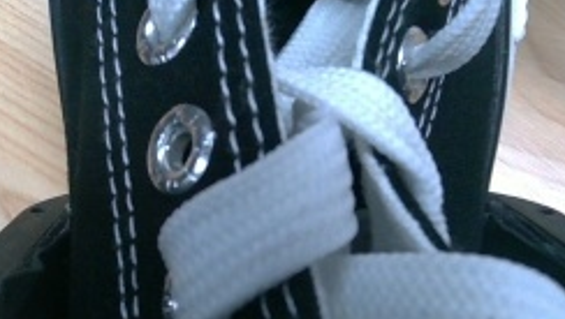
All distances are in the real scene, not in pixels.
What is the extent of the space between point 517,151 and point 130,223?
0.401ft

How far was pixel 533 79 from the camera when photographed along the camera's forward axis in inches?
5.98

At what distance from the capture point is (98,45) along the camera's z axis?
0.064 metres

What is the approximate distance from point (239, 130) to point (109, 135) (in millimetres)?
18

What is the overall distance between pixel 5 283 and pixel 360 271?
0.046 m

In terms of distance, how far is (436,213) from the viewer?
6.4 cm

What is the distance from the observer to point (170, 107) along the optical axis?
0.060 m

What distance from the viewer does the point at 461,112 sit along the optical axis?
8.0 centimetres

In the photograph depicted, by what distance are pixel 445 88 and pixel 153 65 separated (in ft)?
0.144

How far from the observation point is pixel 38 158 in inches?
5.50

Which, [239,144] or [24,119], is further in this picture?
[24,119]

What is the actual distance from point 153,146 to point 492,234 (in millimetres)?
58

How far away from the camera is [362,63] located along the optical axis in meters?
0.068

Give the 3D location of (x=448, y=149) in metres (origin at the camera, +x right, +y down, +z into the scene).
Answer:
(0.025, -0.001, 0.080)

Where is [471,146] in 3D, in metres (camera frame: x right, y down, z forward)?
(0.029, -0.002, 0.081)

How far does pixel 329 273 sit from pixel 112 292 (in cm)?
2.8

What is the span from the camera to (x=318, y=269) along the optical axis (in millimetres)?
56

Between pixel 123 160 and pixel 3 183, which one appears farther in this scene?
pixel 3 183

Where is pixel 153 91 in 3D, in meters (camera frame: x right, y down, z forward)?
(-0.016, -0.008, 0.061)

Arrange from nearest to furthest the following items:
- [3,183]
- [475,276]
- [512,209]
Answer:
1. [475,276]
2. [512,209]
3. [3,183]

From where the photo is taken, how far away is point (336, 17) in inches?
2.78

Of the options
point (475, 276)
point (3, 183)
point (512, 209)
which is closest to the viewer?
point (475, 276)

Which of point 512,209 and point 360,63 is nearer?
point 360,63
